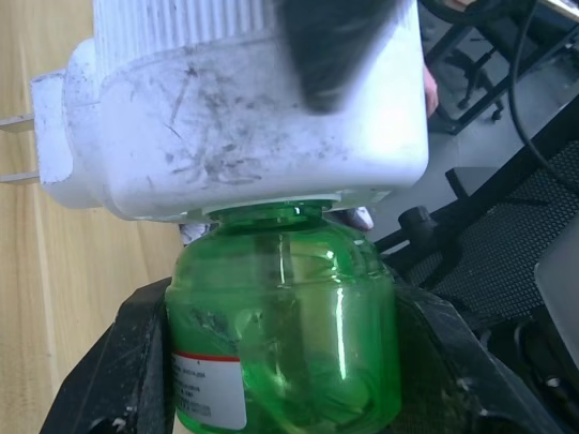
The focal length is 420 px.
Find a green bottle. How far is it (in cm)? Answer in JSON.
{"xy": [280, 297], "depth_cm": 6.6}
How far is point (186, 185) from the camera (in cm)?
6.1
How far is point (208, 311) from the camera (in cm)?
6.9
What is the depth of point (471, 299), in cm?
51.5
